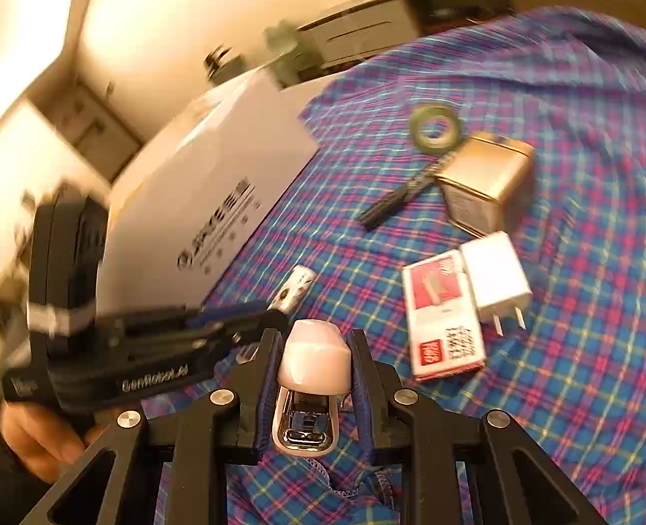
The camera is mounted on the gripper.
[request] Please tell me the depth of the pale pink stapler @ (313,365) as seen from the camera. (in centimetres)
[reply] around 9.6 cm
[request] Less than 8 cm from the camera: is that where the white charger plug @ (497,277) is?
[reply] nope
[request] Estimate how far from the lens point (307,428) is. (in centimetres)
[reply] around 10.0 cm
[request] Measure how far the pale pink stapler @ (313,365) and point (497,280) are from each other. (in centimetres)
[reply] around 10.9 cm
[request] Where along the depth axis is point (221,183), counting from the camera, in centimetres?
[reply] around 27.5 cm
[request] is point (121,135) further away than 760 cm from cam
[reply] nope
